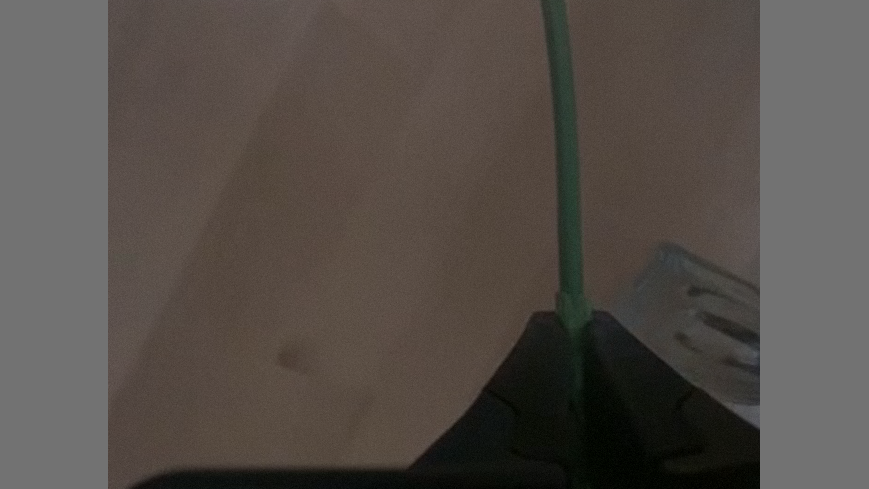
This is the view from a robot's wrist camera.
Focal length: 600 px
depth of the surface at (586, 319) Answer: About 9.8 centimeters
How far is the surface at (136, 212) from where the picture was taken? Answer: About 20.8 centimeters
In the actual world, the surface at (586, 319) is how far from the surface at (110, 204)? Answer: About 17.0 centimeters
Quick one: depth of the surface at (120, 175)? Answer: About 20.3 centimeters
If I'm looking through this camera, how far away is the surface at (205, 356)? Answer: About 23.1 centimeters
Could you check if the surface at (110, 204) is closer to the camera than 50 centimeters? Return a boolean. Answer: True
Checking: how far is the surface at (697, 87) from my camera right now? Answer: About 29.8 centimeters
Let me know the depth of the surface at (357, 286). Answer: About 24.9 centimeters
